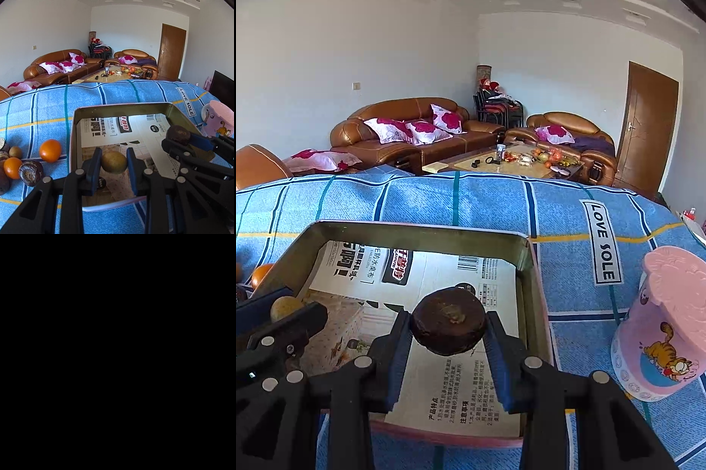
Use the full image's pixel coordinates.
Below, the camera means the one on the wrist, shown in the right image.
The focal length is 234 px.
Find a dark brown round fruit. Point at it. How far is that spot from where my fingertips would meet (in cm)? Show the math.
Where the fingertips would meet: pixel (447, 321), depth ≈ 12.9 cm
Dark brown round fruit: pixel (449, 326), depth ≈ 10.4 cm
Forward = object depth − fingertip depth = 10.4 − 12.9 = -2.5 cm
Right of the fingertips ≈ 0.1 cm
Down from the fingertips ≈ -0.5 cm
Straight-line distance = √(forward² + right² + down²) = √((-2.5)² + 0.1² + (-0.5)²) = 2.6 cm
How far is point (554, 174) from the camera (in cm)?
137.5
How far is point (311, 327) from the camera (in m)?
0.11
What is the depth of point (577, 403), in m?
0.06
